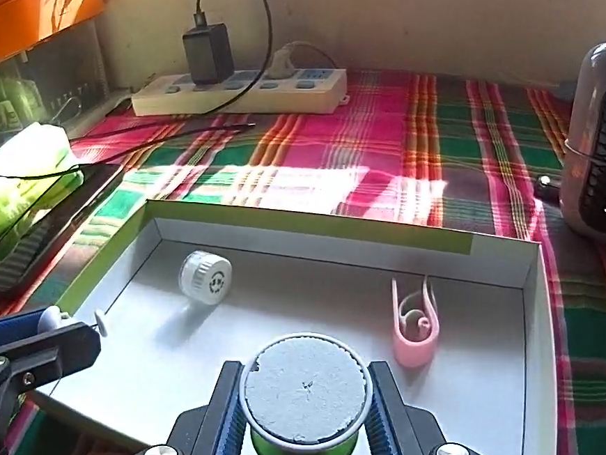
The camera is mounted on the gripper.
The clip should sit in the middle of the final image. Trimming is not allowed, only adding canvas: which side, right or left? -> right
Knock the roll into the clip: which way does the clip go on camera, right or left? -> right
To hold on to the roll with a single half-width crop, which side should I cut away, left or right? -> right
